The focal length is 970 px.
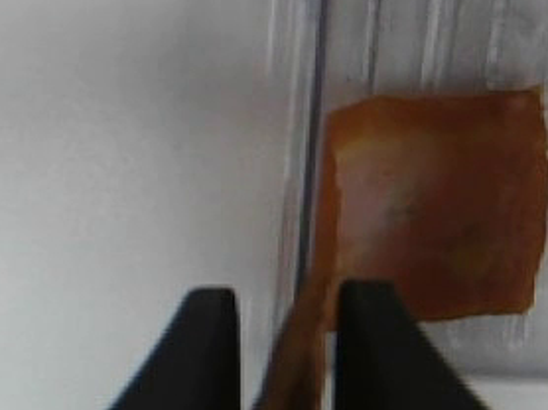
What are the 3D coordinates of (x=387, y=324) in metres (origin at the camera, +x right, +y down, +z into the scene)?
(0.012, 0.013, 0.106)

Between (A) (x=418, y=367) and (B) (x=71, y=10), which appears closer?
(A) (x=418, y=367)

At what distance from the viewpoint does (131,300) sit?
7.18 inches

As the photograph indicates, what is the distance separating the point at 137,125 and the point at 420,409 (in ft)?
0.31

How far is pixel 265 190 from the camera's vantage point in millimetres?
176

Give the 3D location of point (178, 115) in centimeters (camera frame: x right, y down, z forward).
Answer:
(-1.7, -1.6, 16.9)

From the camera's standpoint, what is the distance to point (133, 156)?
17.2cm

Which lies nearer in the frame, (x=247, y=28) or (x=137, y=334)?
(x=247, y=28)

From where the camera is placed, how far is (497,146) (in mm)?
171

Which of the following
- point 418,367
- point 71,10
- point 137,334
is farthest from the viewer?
point 137,334

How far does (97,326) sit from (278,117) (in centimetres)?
5.2

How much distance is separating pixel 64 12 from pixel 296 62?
4.0cm

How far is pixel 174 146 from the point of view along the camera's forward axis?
172mm

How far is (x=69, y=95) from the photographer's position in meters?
0.17

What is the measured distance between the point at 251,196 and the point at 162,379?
0.08 meters

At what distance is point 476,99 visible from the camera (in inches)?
6.66

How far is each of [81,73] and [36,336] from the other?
2.00 inches

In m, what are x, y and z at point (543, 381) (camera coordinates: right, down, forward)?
(0.052, 0.034, 0.195)

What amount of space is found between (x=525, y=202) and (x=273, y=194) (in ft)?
0.15

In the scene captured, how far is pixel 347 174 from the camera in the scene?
6.71 inches

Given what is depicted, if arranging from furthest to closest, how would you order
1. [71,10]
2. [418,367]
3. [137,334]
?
[137,334], [71,10], [418,367]

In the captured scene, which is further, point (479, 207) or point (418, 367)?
point (479, 207)

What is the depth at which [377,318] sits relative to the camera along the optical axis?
108 mm
